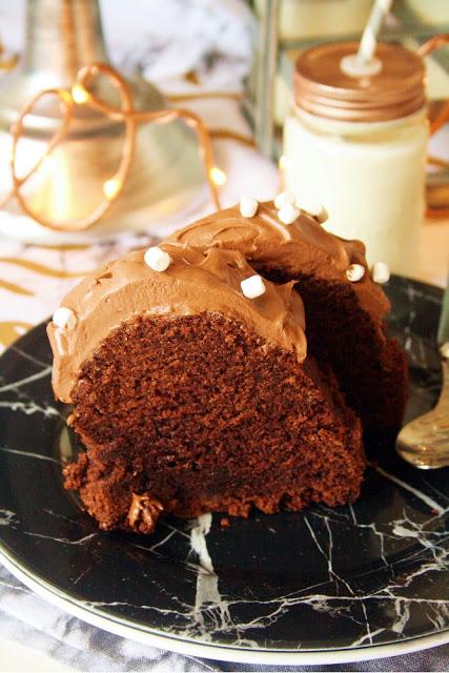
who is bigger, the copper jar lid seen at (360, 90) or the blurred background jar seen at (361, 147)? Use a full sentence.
Size-wise, of the copper jar lid seen at (360, 90) and the blurred background jar seen at (361, 147), the bigger one is the blurred background jar.
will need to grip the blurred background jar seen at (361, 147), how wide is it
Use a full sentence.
The true width of the blurred background jar seen at (361, 147) is 75mm.
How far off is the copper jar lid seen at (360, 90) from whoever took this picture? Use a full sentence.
The camera is separated from the copper jar lid seen at (360, 90) by 660mm.
